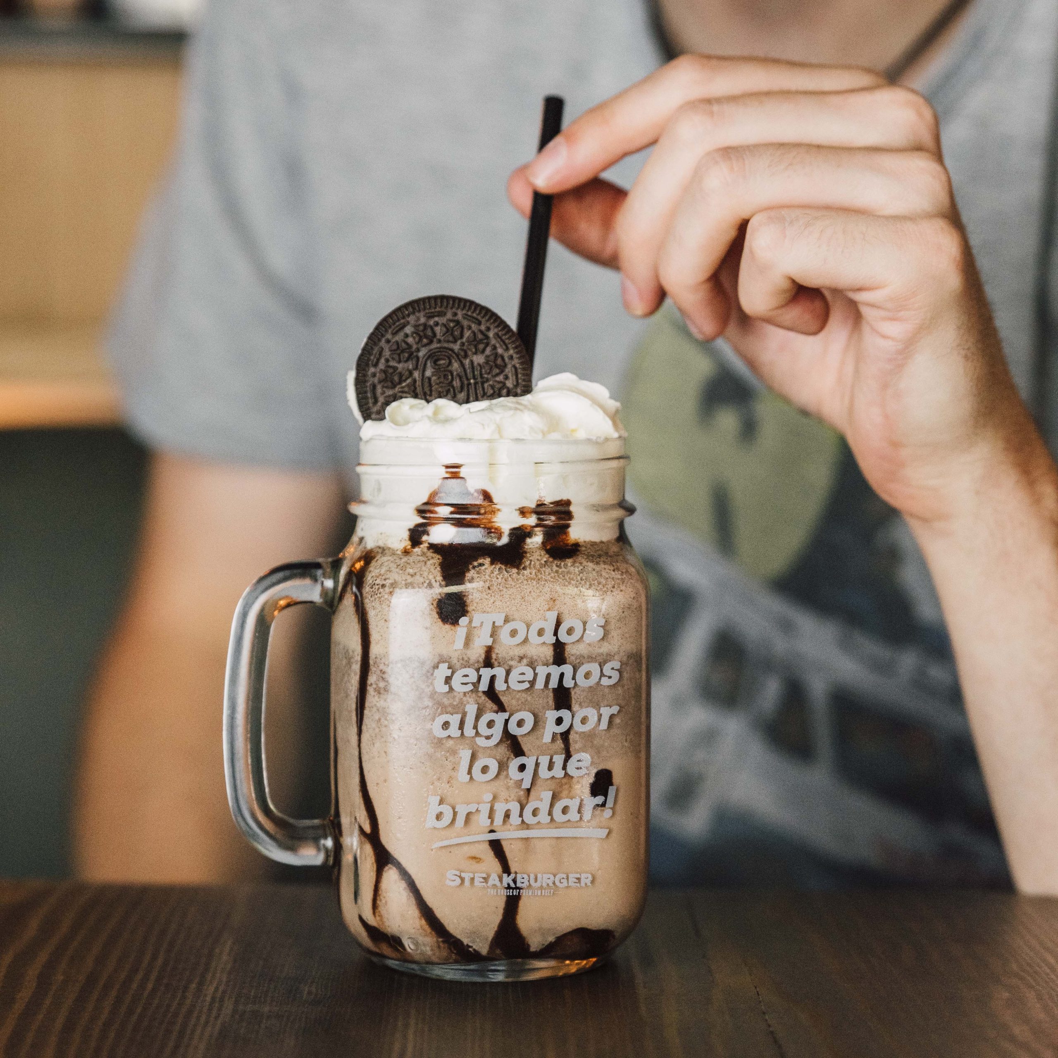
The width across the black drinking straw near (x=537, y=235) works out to 5 mm.
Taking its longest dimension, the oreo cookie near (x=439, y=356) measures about 43 mm.
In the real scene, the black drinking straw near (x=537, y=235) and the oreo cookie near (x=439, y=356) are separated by 77 mm, point to point.
